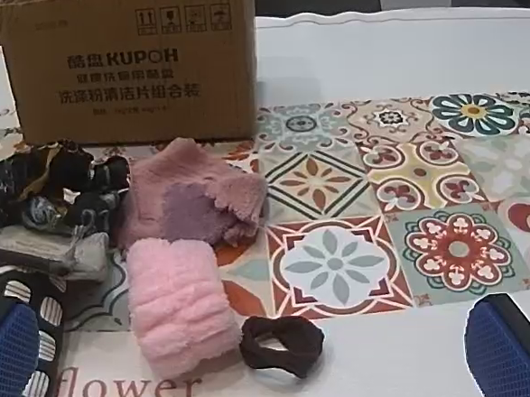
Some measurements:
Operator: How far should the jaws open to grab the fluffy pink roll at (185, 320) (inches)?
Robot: 2.1 inches
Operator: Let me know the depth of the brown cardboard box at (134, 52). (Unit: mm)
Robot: 478 millimeters
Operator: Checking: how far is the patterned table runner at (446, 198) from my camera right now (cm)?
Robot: 42.9 centimeters
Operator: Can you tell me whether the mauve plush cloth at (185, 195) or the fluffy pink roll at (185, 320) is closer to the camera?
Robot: the fluffy pink roll
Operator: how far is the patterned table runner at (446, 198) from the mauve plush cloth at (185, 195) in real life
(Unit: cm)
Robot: 20.9 centimeters
